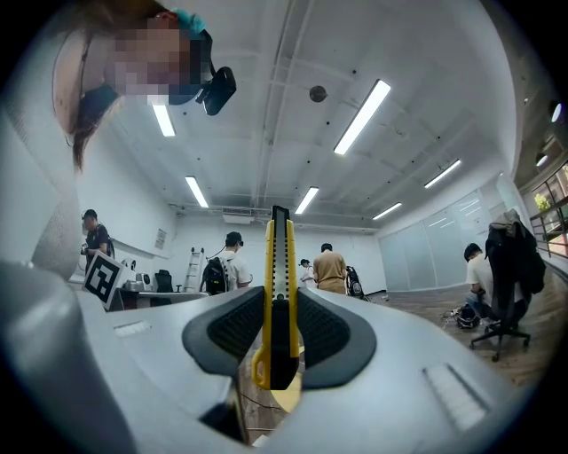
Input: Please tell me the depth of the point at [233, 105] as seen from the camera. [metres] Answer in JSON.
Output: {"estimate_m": 1.54}
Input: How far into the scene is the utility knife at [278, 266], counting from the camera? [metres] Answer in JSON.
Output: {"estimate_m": 0.11}
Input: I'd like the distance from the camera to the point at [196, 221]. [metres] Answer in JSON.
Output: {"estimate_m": 3.88}
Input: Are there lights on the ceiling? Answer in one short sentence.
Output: Yes, there are several long lights on the ceiling.
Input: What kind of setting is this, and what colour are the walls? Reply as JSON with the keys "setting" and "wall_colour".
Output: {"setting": "large indoor room", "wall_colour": "white"}
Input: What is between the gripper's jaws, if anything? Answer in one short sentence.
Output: The gripper is holding a yellow and black utility knife.
